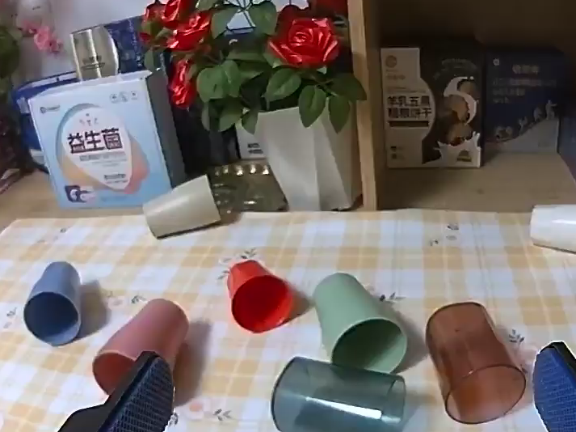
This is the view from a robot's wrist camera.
(1) Sweeping across the image from its right edge, which of the red cup at column 260, row 297 or the small white cup at column 557, row 224 would the gripper draw level with first?
Solution: The small white cup.
(2) Suppose I mirror this picture across its horizontal axis. Would the brown cup at column 480, row 381 then appear on the right or left?
Solution: Right.
(3) Pulling the brown cup at column 480, row 381 toward the side edge of the photo it's farthest from: left or right?
Solution: Left.
(4) Suppose a lens blur is added that grows stronger with distance from the camera. Which of the brown cup at column 480, row 381 or the blue cup at column 54, row 311 would be more blurred?
Solution: The blue cup.
(5) Sorting objects by depth in ascending order, with depth measured from the camera, which comes first, the brown cup at column 480, row 381 or the small white cup at column 557, row 224?
Solution: The brown cup.
